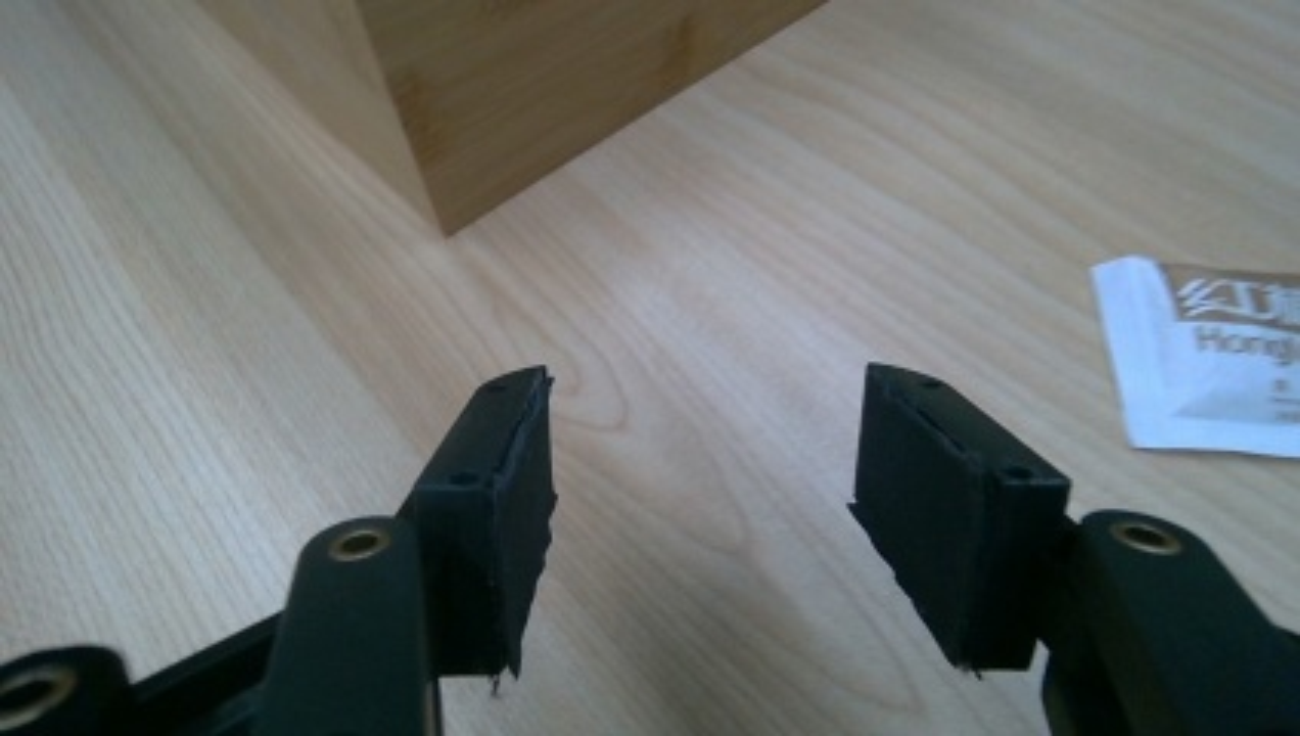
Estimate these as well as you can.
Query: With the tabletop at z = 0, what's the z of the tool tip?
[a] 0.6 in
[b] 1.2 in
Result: [b] 1.2 in
